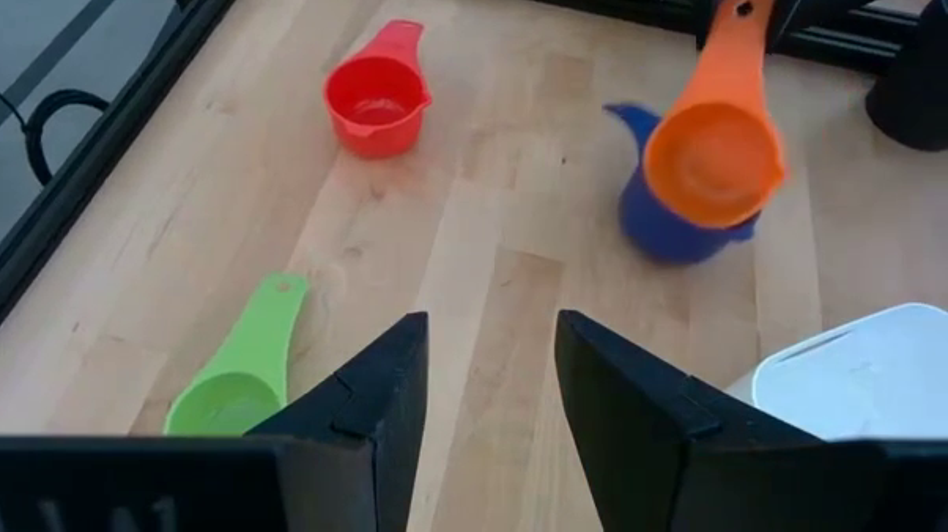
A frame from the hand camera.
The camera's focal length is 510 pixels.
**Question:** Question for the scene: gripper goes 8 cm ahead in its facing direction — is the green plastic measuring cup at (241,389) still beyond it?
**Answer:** yes

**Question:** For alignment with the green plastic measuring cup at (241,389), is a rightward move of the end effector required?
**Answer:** no

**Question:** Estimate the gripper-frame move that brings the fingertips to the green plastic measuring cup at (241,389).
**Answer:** left by 13.1 cm, down by 11.9 cm, forward by 15.3 cm

